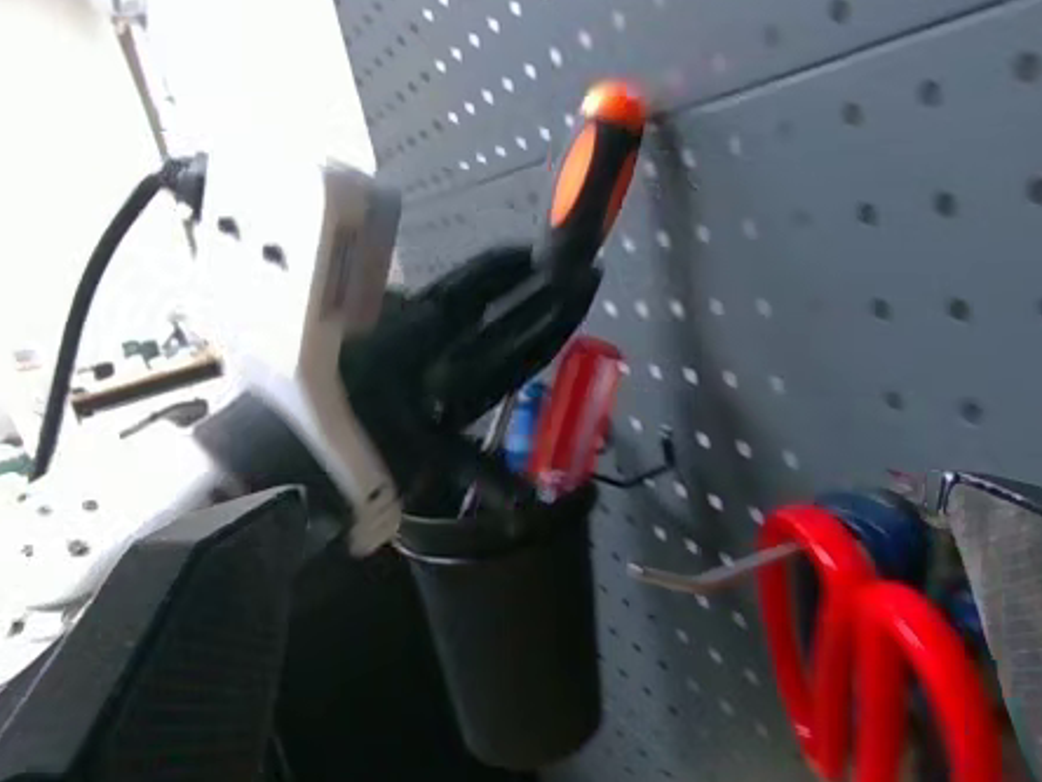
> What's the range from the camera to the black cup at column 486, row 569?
32.1 cm
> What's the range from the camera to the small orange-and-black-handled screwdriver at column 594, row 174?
29.6 cm
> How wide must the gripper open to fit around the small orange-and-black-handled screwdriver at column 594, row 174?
2.2 cm
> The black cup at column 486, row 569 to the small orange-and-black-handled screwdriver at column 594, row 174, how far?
13.7 cm
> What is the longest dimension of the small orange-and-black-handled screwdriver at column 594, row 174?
6.6 cm
